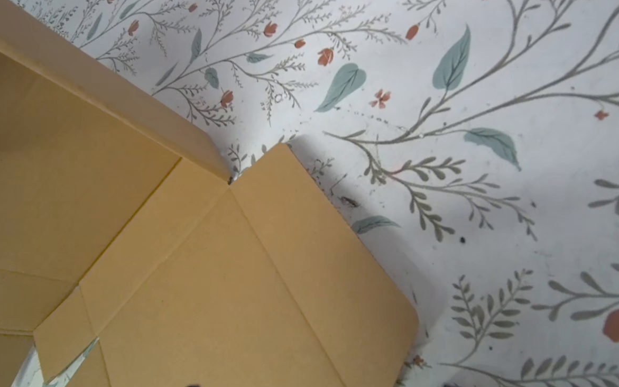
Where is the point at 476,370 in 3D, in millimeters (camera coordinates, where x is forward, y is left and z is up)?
(140, -68, -68)

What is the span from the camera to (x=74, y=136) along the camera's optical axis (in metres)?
0.207

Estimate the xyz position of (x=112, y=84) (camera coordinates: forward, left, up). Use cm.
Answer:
(18.5, 9.8, 5.0)

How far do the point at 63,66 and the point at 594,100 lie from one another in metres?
0.225

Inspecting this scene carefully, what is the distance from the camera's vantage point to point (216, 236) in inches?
8.65

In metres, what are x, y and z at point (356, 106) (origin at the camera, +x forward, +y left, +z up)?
(0.201, -0.027, 0.046)

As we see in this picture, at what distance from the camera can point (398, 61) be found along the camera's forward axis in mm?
196

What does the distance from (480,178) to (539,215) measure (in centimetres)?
2.8

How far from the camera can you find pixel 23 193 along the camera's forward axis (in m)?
0.212

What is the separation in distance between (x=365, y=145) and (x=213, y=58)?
0.152 metres

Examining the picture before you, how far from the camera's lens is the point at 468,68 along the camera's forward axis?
6.89 inches

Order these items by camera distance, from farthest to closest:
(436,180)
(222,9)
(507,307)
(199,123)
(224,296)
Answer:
(222,9) > (199,123) > (224,296) > (436,180) > (507,307)

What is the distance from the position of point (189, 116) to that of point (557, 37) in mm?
233

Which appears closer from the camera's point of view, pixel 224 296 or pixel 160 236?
pixel 224 296

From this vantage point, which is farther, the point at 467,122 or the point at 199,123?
the point at 199,123

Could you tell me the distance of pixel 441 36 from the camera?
0.187 m

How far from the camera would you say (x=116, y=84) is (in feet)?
0.616

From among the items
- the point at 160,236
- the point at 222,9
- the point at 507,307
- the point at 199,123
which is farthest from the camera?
the point at 222,9

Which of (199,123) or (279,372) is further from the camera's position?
(199,123)

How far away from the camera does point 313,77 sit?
223 millimetres

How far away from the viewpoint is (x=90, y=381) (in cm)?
24.0

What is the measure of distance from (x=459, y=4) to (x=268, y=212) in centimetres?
14.6

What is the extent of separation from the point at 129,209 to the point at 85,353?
0.100 metres
